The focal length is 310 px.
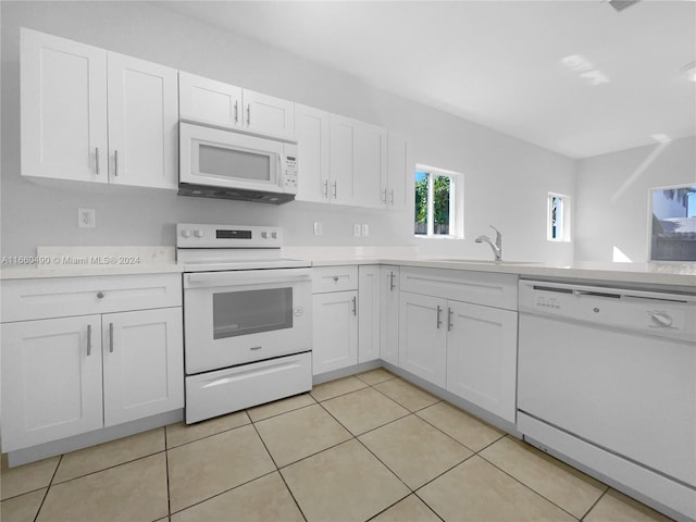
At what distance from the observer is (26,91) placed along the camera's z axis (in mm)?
1573

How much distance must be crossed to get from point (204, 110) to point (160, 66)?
0.32 meters

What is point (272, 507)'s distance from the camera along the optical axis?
1.20m

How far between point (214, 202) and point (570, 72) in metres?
3.55

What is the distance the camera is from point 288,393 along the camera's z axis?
2064mm

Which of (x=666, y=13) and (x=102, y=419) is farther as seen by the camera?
(x=666, y=13)

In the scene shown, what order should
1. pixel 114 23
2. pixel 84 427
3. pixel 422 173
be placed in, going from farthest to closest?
pixel 422 173 → pixel 114 23 → pixel 84 427

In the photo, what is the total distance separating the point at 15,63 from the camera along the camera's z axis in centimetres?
180

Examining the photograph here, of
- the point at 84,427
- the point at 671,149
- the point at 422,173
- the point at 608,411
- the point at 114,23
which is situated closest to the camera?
the point at 608,411

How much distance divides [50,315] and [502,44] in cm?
358

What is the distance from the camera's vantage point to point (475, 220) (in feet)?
13.8

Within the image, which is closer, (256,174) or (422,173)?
(256,174)

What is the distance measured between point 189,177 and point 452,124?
331 centimetres

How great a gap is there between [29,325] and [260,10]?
238cm

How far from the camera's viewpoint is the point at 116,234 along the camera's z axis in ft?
6.72

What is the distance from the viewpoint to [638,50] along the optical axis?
2684mm

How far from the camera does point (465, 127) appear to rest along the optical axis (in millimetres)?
4086

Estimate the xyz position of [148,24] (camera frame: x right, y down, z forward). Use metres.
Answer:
(-1.38, -1.64, 2.15)

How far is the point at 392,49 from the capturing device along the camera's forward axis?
2.66 m

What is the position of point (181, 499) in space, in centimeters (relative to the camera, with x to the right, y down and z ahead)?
(-66, 95, 124)

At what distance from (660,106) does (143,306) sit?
562 centimetres

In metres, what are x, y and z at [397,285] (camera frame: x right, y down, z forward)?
(0.38, 0.19, 2.38)
